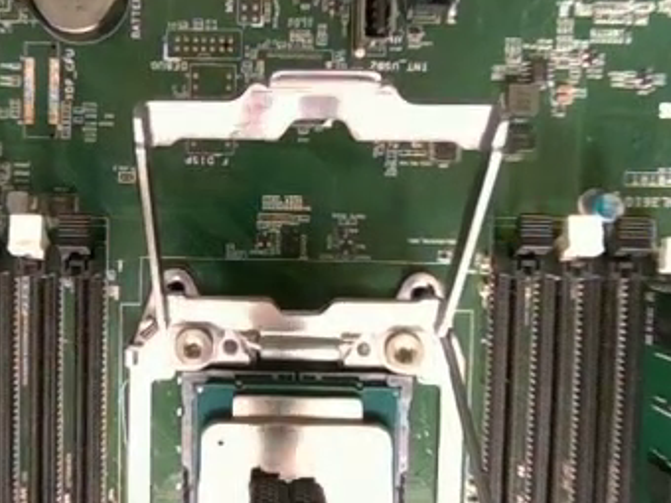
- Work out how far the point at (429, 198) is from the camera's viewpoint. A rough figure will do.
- 7 in
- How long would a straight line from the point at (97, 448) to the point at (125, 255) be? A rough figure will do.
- 2 in
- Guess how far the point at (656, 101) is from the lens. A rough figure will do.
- 7 in
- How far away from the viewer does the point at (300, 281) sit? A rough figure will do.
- 7 in
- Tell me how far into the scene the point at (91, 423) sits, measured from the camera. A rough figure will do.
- 7 in
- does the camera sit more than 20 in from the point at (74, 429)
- no
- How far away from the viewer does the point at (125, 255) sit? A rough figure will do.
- 7 in
